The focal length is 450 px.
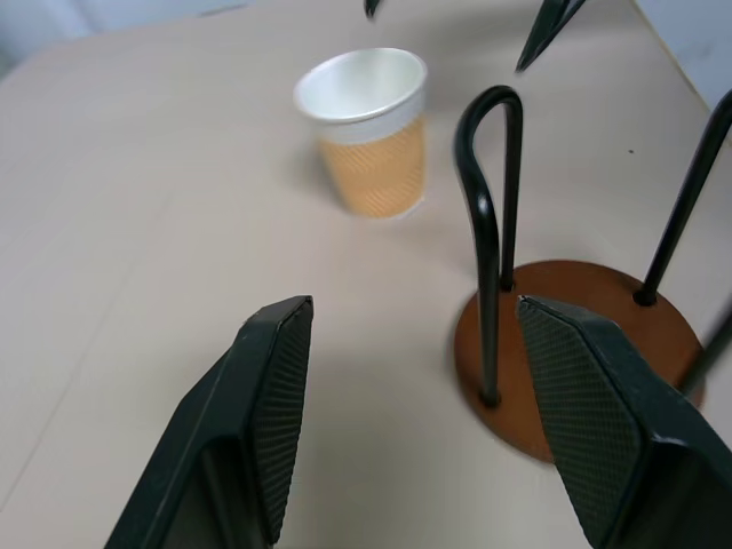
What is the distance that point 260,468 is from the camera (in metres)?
0.06

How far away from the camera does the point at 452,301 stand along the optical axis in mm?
242

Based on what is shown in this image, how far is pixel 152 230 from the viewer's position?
336mm

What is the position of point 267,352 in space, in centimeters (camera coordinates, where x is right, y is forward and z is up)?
(-1.6, 7.1, -1.2)

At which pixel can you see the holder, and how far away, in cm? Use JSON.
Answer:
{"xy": [538, 283], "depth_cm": 23.3}

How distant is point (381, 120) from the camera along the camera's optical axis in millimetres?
238

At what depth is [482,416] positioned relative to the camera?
199 millimetres

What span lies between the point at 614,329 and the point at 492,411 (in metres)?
0.13

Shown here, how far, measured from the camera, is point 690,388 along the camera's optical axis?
17.9cm

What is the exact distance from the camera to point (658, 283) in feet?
0.66

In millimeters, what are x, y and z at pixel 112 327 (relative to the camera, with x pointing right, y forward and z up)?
(-161, 285, -33)

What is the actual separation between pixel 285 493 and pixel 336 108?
24.2 centimetres

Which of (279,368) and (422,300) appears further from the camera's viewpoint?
(422,300)

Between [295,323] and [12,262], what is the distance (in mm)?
377

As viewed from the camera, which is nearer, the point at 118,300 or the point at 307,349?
the point at 307,349

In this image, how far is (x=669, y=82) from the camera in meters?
0.32

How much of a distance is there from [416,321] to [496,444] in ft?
0.24

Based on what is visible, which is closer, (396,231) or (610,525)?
(610,525)
